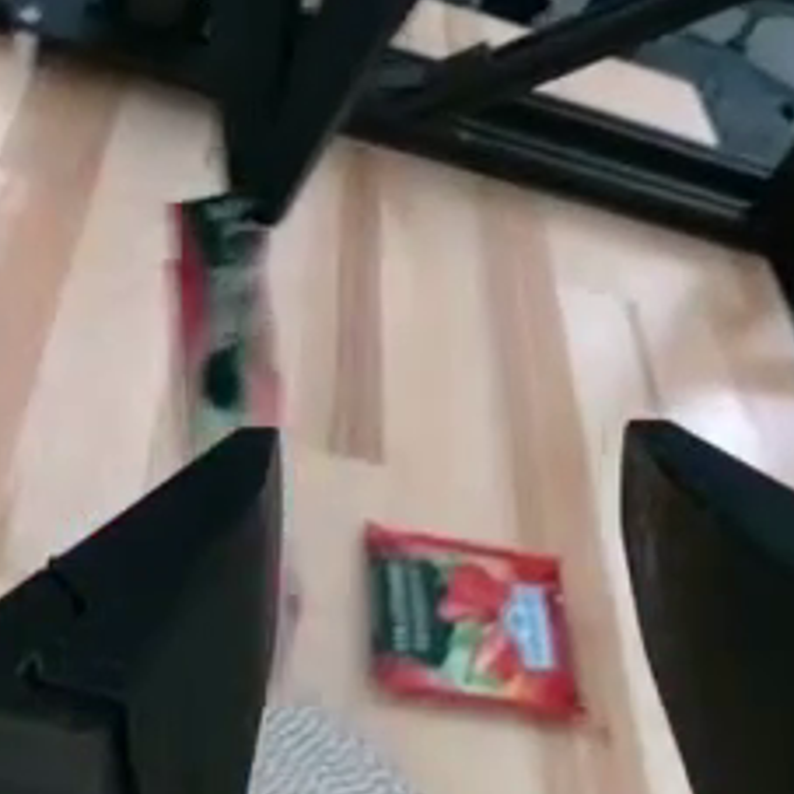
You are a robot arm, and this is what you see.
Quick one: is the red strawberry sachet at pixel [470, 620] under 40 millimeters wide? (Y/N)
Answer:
N
